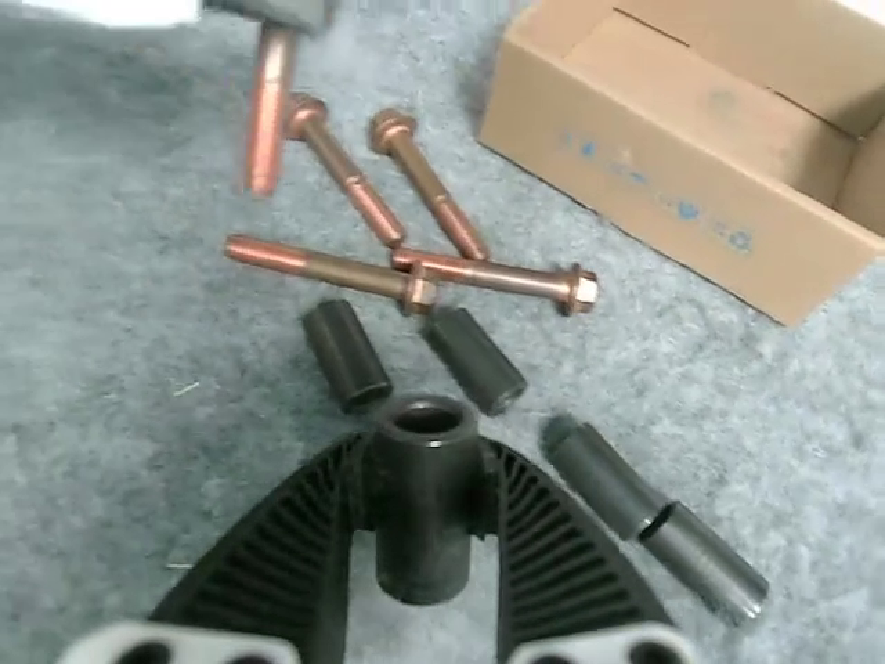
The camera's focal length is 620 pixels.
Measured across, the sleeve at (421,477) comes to 2.4 centimeters.
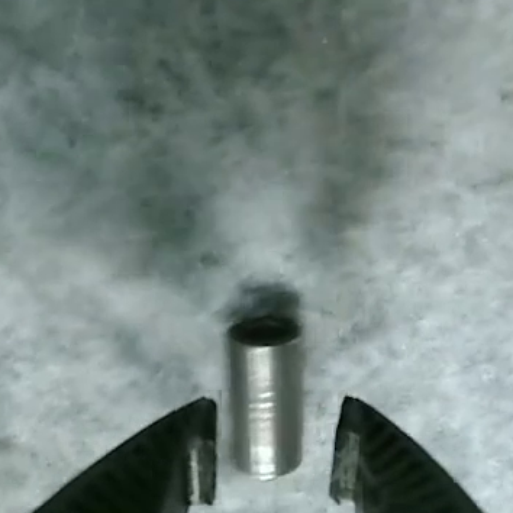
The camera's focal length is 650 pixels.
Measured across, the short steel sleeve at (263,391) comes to 1.8 centimeters.
